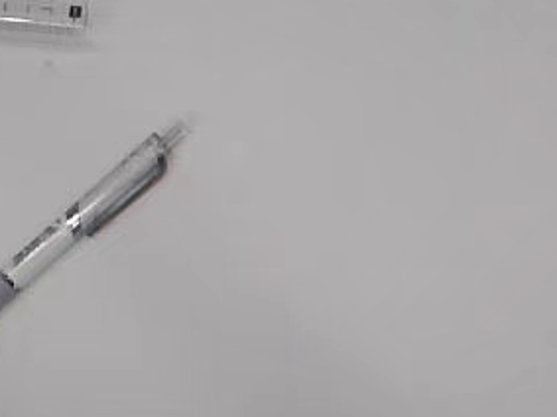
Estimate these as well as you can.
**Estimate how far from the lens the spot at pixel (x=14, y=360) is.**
Roughly 15.1 in from the viewpoint.

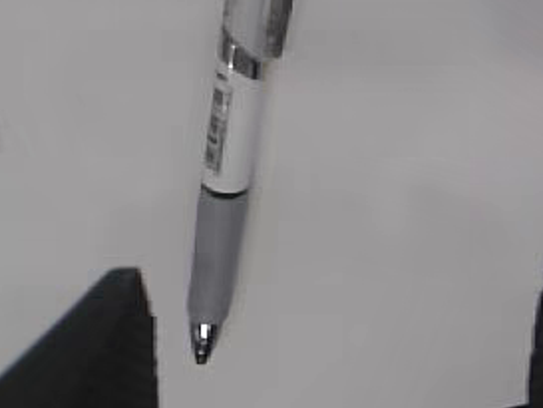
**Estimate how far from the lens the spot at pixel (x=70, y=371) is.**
Roughly 3.7 in from the viewpoint.

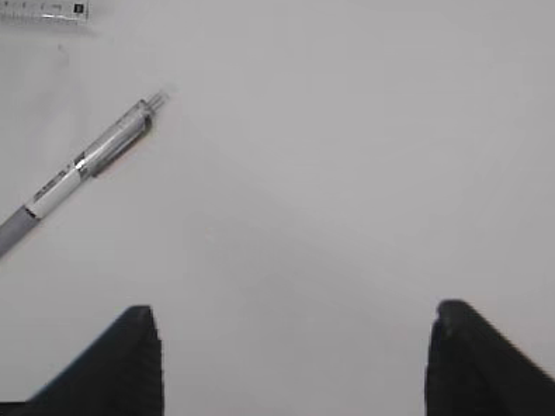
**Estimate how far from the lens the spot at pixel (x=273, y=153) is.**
Roughly 15.1 in from the viewpoint.

